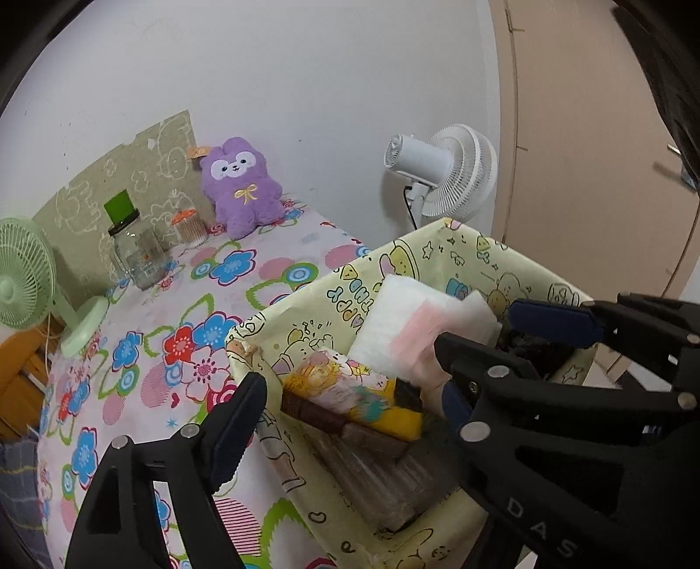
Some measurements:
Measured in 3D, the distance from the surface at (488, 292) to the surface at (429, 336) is 79 mm.
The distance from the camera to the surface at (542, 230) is 865 mm.
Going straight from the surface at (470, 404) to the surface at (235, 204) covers 479 mm.
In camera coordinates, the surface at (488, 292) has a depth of 195 mm.
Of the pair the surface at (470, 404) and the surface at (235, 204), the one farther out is the surface at (235, 204).
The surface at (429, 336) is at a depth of 156 mm.
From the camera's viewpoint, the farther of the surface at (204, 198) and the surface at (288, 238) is the surface at (204, 198).
